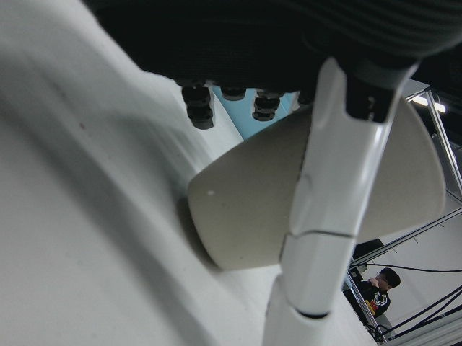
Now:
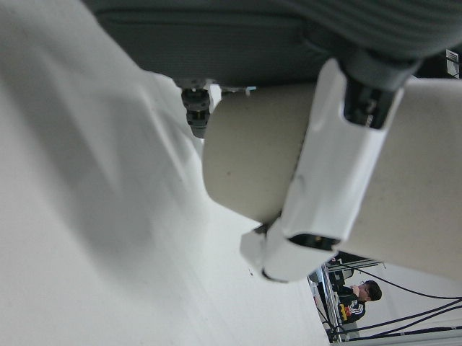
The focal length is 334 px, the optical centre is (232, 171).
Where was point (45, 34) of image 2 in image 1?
[130, 164]
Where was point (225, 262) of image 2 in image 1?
hidden
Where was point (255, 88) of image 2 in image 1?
hidden
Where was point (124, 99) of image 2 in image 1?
[186, 191]
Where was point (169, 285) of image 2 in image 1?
out of view
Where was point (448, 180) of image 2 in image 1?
out of view
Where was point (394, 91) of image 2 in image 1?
on the gripper
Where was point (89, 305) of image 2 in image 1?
out of view
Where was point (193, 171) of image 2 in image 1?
hidden
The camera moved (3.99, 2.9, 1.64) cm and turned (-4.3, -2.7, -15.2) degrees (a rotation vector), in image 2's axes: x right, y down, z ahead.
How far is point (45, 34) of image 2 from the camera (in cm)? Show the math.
In image 1: (130, 164)
Lens distortion: small
Without the rotation = (130, 164) rotated by (4.3, 2.7, 15.2) degrees = (155, 115)
Shift in x = 155 − 45 = 110 px
Pixels from centre = 155 − 232 = -77 px
Depth = (focal length × move right − pixels from centre × move ahead) / shift = (334 × 3.99 − (-77) × 1.64) / 110 = (1332.66 − (-126.28)) / 110 = 1458.94 / 110 = 13.3 cm
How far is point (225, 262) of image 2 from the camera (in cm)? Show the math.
In image 1: hidden, so can't triangulate
Estimated depth ≈ 26.3 cm
